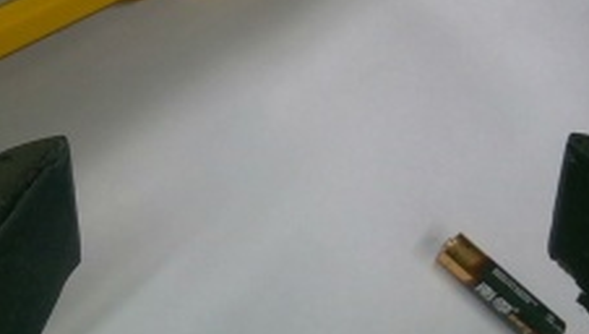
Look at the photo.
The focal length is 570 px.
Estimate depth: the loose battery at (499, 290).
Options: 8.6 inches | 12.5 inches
8.6 inches
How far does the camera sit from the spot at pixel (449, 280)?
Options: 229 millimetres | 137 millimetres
229 millimetres
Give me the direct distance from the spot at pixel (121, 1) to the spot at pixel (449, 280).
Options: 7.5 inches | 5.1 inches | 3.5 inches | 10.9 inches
7.5 inches
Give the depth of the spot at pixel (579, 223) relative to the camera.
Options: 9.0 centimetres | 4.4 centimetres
9.0 centimetres
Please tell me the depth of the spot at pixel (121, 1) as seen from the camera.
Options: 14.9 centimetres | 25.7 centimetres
25.7 centimetres
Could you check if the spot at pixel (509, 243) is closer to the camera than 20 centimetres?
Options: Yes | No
No
